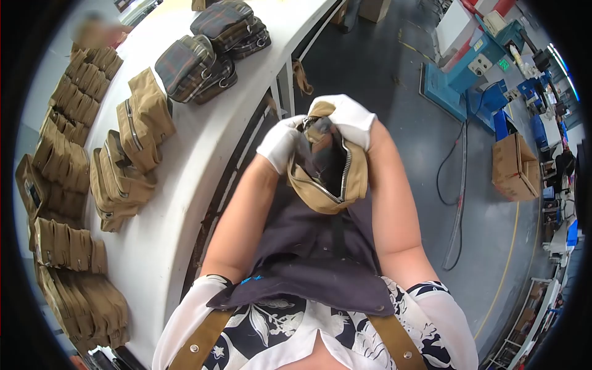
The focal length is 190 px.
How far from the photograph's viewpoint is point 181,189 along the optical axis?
1.115 ft

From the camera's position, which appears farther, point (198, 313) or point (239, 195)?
point (239, 195)

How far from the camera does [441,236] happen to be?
1.161m

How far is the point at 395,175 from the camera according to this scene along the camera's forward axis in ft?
0.861

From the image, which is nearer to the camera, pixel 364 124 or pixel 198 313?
pixel 198 313

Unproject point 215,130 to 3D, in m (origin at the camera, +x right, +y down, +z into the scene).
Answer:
(-0.182, -0.120, 0.360)

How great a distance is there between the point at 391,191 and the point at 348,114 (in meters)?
0.131

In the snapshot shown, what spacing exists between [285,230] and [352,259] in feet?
0.631

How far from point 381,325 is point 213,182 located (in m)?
0.411

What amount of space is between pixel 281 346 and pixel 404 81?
2.012m

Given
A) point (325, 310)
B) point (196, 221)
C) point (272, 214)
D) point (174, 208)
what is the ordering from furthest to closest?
point (272, 214) → point (196, 221) → point (174, 208) → point (325, 310)

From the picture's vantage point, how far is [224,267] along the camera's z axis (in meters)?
0.282

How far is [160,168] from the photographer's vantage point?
35.0 centimetres

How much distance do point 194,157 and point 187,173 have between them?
0.118ft

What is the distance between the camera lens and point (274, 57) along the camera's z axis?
1.302 feet

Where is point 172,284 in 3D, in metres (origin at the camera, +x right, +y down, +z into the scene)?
(-0.302, 0.230, 0.322)

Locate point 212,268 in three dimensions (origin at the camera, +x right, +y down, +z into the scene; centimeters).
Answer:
(-15.2, 13.9, 27.6)

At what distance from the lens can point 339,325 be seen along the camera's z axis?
179mm

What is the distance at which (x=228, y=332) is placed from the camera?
0.506 ft

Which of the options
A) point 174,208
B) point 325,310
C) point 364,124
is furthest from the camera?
point 174,208

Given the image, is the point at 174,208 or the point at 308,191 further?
the point at 174,208

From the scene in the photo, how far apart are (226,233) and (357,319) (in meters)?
0.240

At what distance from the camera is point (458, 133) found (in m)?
1.343
